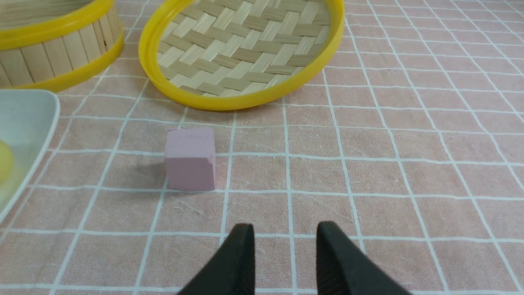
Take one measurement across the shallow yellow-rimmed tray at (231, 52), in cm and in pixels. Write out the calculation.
Real span ~ 20.9 cm
Endpoints: (139, 55), (333, 55)
Span in the image = 333 - 139 = 194 px
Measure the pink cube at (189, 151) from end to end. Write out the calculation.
Real span ~ 4.8 cm
Endpoints: (188, 128), (191, 191)
Span in the image = sqrt((191 - 188)**2 + (191 - 128)**2) = 63 px
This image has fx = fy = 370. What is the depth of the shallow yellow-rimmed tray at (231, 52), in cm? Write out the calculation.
Distance = focal length * real span / span in the image = 370 * 20.9 / 194 = 39.9 cm
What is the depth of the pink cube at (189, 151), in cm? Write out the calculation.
Distance = focal length * real span / span in the image = 370 * 4.8 / 63 = 28.2 cm
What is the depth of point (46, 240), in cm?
24.9
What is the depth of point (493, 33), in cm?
52.5
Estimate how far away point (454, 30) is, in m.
0.528
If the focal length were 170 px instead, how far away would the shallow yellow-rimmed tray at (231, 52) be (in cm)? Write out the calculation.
Distance = focal length * real span / span in the image = 170 * 20.9 / 194 = 18.3 cm
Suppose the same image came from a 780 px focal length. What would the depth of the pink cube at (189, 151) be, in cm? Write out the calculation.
Distance = focal length * real span / span in the image = 780 * 4.8 / 63 = 59.4 cm
